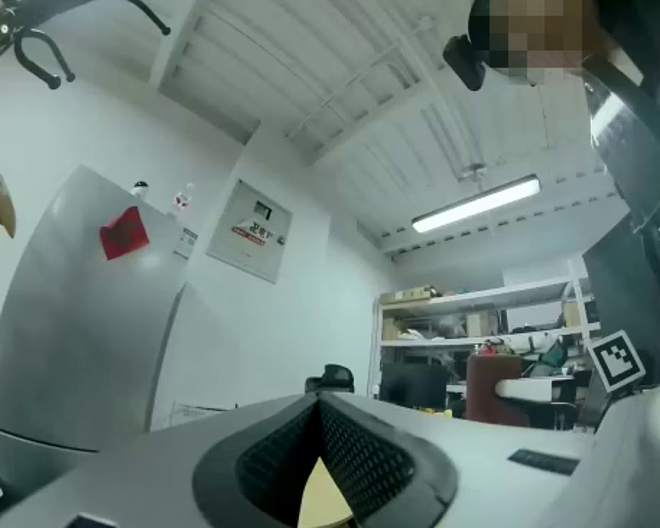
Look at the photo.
Measured from the camera, pixel (403, 296) is 8 ft away.
Of pixel (205, 136) and pixel (485, 297), the lower depth value goes to pixel (205, 136).
The straight-line distance between pixel (513, 302) and pixel (205, 136) is 10 ft.
